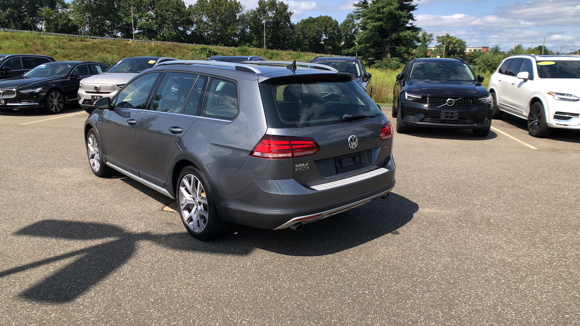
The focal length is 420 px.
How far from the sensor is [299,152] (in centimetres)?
343

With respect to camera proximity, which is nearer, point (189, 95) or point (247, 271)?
point (247, 271)

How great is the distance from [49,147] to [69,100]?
6747 mm

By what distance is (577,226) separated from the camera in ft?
14.8

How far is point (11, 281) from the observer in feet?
10.5

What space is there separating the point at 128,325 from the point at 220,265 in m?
0.97

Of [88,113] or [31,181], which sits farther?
[88,113]

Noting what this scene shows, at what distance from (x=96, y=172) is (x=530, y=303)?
5638 mm

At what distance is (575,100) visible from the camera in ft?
29.6

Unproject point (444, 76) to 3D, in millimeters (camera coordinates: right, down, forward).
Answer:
(3965, -2232, 10672)

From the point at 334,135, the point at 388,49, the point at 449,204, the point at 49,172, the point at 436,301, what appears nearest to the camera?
the point at 436,301

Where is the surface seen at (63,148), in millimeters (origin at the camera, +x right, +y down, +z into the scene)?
(-4419, -287, 8117)

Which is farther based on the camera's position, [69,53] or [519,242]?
[69,53]

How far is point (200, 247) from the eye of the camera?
390 centimetres

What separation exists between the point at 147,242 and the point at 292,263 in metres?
1.44

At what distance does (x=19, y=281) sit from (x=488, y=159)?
739 cm

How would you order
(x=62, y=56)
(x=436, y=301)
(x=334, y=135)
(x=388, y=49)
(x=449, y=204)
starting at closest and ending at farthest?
(x=436, y=301), (x=334, y=135), (x=449, y=204), (x=62, y=56), (x=388, y=49)

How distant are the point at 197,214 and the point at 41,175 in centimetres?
357

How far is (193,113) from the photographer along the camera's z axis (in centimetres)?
407

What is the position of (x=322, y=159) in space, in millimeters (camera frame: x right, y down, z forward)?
(280, -27, 3588)

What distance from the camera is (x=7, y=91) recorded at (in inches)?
493

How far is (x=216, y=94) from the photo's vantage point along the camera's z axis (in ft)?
13.0

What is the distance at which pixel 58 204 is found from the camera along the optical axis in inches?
196
